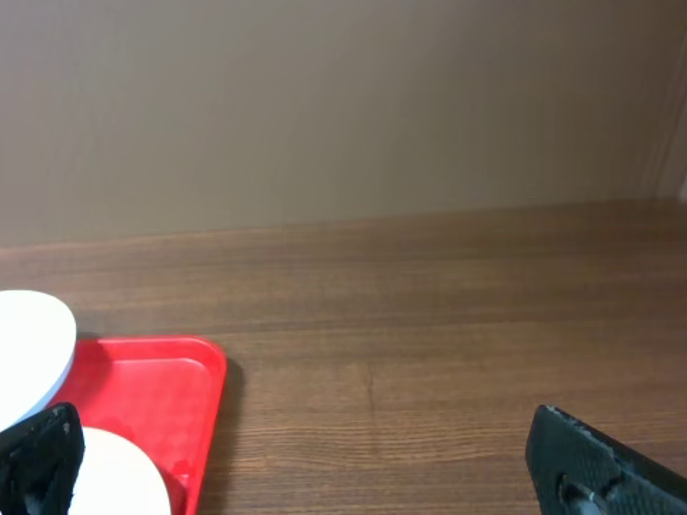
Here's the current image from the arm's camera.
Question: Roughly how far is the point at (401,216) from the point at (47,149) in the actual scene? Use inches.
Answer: Approx. 17.9 inches.

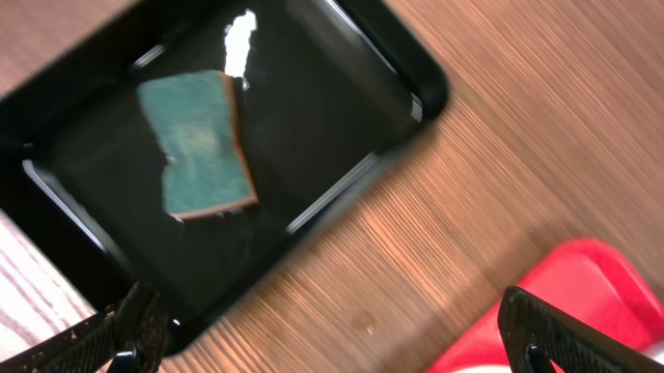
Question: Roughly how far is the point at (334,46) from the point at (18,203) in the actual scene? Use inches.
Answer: Approx. 9.6 inches.

